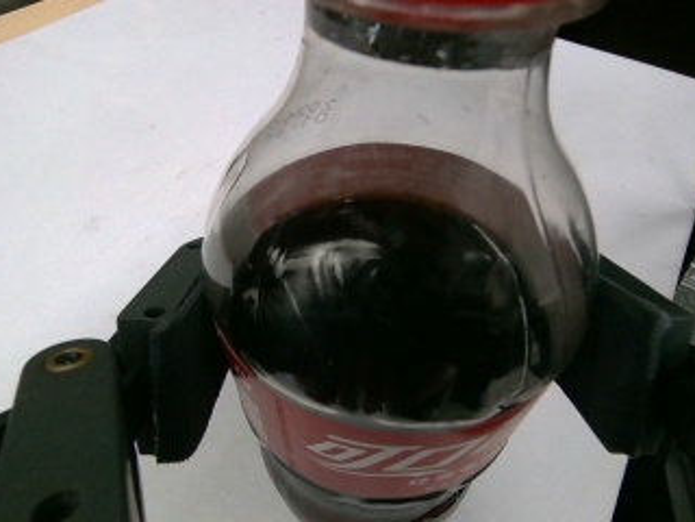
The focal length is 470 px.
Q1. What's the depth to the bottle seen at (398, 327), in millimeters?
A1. 67 millimeters

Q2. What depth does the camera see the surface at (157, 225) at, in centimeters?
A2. 26.1 centimeters

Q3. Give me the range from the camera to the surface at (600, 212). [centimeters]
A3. 28.2 centimeters

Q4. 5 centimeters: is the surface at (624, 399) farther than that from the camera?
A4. yes

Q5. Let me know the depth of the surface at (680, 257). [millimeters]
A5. 261 millimeters

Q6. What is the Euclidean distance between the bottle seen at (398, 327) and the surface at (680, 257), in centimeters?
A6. 26.4 centimeters

